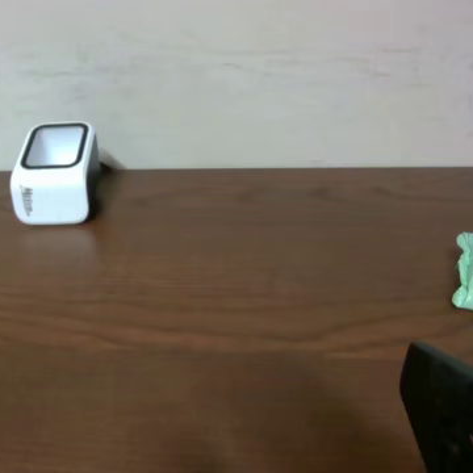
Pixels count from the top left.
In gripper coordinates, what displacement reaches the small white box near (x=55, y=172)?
left: 13.3 cm, down: 6.0 cm and forward: 37.6 cm
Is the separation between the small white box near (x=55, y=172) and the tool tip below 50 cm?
yep
